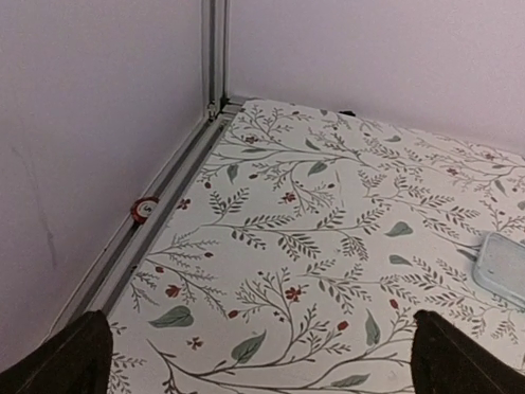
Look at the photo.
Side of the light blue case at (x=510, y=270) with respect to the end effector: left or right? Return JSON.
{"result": "right"}
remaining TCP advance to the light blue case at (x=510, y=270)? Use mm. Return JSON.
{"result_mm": 146}
